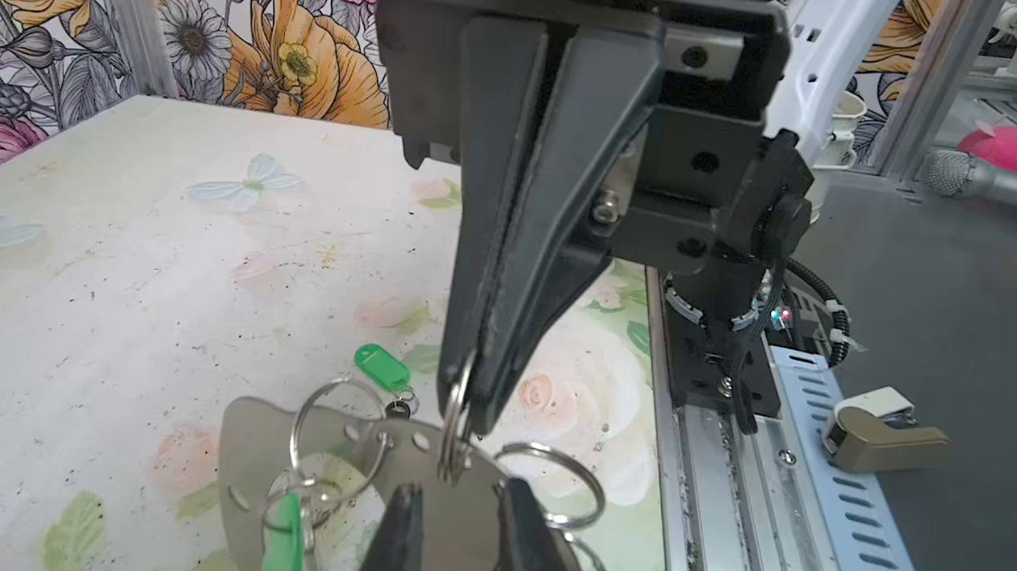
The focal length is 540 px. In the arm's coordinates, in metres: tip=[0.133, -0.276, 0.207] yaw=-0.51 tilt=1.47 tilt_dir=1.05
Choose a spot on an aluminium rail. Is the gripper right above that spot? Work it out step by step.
Aluminium rail: at (713, 535)
Spot straight below the gripper: below the image
Gap right in the image ≈ 0.151 m
Gap up in the image ≈ 0.111 m
Image right, in the arm's axes = (cos(yaw), sin(yaw)) = (cos(-0.51), sin(-0.51)) = (0.873, -0.488)
Image up, in the arm's axes = (-sin(yaw), cos(yaw)) = (0.488, 0.873)
Move = gap right × image right + gap up × image up = 0.151 × (0.873, -0.488) + 0.111 × (0.488, 0.873) = (0.186, 0.023) m
New position = tip + move = (0.133, -0.276) + (0.186, 0.023) = (0.319, -0.253) m
Distance to move = √(0.186² + 0.023²) = 0.187 m
Lined up (within 0.02 m)? 0.187 ≥ 0.02, so no
